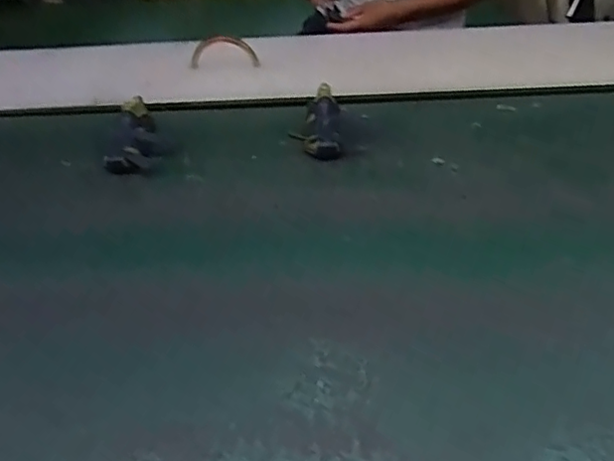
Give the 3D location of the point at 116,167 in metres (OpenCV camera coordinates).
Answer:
(-0.301, -0.100, 0.965)

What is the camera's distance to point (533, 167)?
0.93 metres

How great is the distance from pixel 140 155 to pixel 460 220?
51.3 cm

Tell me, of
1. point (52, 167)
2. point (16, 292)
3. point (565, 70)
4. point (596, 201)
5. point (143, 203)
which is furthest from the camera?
point (565, 70)

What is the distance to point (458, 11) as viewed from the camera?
1478 mm

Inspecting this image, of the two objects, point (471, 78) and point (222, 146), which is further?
point (471, 78)

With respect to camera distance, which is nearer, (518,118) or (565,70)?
(518,118)

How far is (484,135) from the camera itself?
1.02 m

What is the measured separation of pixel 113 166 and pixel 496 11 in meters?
1.02

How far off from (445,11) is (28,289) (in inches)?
44.43

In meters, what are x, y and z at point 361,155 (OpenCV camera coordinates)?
(0.088, -0.122, 0.992)

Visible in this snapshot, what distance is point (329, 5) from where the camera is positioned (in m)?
1.41

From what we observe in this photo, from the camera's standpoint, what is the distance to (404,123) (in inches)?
41.81

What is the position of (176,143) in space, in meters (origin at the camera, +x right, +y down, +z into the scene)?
(-0.220, -0.146, 1.029)

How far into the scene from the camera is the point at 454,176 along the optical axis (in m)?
0.95

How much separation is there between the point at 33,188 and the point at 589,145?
95.3 cm

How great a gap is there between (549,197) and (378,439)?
473mm

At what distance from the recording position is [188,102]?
3.759 ft

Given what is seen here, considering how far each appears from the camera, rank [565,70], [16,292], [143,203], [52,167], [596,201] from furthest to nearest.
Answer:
[565,70], [52,167], [143,203], [596,201], [16,292]

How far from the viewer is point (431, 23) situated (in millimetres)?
1459

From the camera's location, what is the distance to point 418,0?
1.40 meters

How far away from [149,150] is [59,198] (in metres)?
0.28

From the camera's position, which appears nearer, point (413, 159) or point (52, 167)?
point (413, 159)
